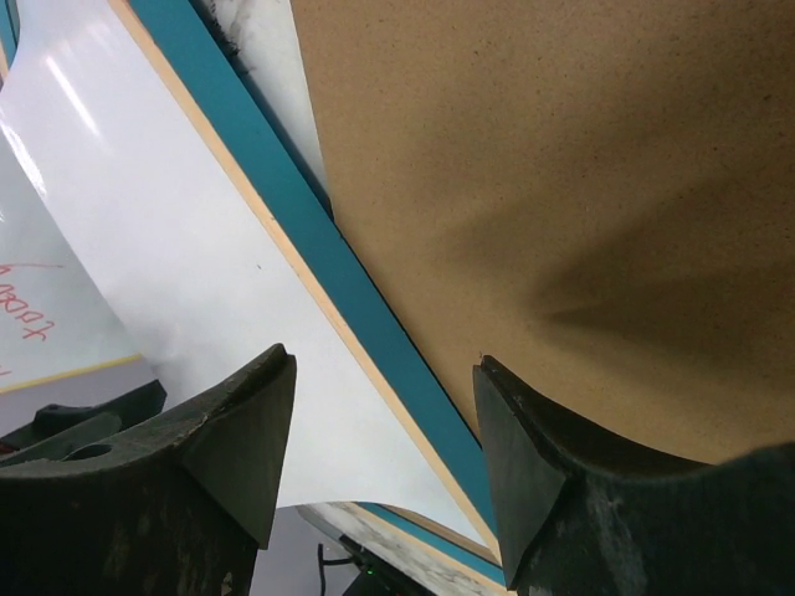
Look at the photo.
How much space is there between your fingertips and the brown backing board located at (x=562, y=176), in cm?
7.4
